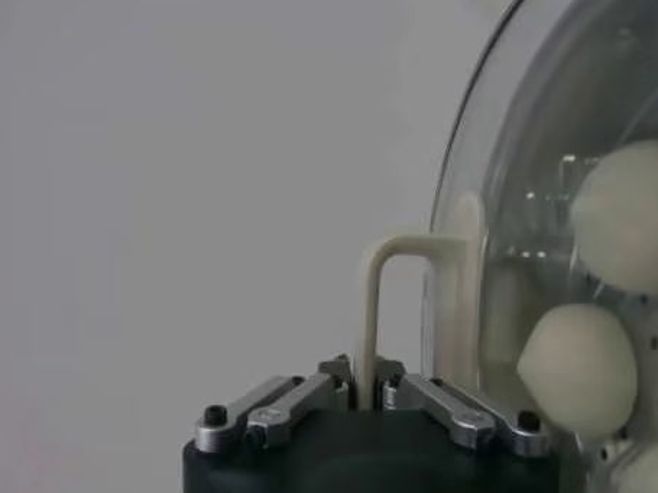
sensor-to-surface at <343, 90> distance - 50.7 centimetres
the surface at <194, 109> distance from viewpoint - 50.0 centimetres
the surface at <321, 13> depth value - 50.8 centimetres
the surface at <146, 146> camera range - 49.8 centimetres
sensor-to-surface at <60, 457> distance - 48.5 centimetres
